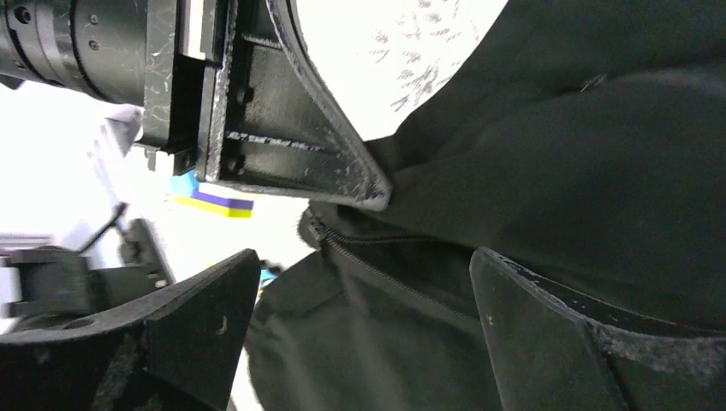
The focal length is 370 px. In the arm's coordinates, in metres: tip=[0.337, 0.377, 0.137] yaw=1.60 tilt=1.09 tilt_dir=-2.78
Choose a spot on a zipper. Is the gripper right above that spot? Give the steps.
Zipper: at (326, 235)
Going straight down, the gripper lands at: (453, 254)
Error right in the picture: about -0.047 m
Error up in the picture: about 0.010 m
Picture right, in the arm's axes = (cos(yaw), sin(yaw)) = (cos(1.60), sin(1.60)) = (-0.029, 1.000)
Picture up, in the arm's axes = (-sin(yaw), cos(yaw)) = (-1.000, -0.029)
Move = error right * picture right + error up * picture up = -0.047 * (-0.029, 1.000) + 0.010 * (-1.000, -0.029) = (-0.009, -0.047) m
Target = tip + move = (0.337, 0.377) + (-0.009, -0.047) = (0.328, 0.330) m
Length of the move = sqrt((-0.009)^2 + (-0.047)^2) = 0.048 m
Lined up (within 0.02 m)? 0.048 >= 0.02, so no
